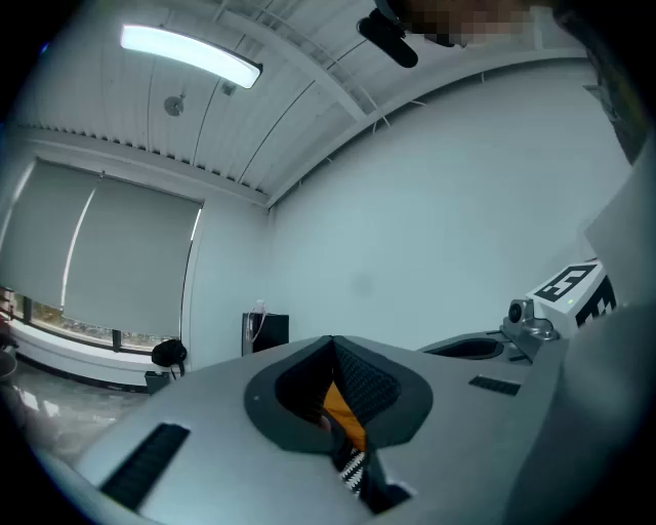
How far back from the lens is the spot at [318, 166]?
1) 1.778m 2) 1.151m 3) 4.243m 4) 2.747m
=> 1
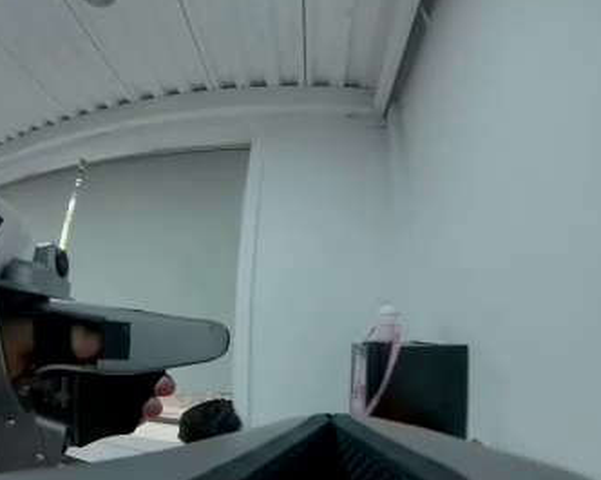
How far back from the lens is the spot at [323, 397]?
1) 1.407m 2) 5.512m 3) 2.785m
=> 1
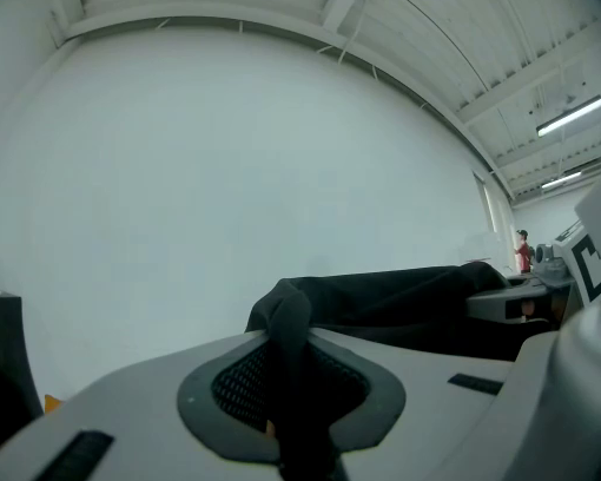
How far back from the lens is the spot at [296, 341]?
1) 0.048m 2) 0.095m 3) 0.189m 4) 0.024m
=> 2
